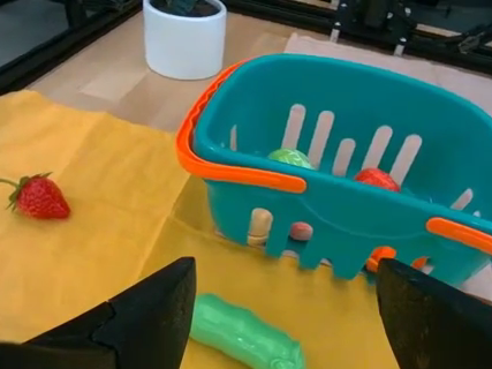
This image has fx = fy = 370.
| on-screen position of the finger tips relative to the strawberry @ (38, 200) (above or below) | below |
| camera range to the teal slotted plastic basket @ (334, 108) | 32.9 cm |
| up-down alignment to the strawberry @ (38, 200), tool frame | down 2.8 cm |
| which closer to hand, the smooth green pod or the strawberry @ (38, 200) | the smooth green pod |
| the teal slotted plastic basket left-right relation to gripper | right |
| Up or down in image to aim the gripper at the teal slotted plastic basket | up |
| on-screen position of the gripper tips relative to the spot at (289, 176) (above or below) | below |
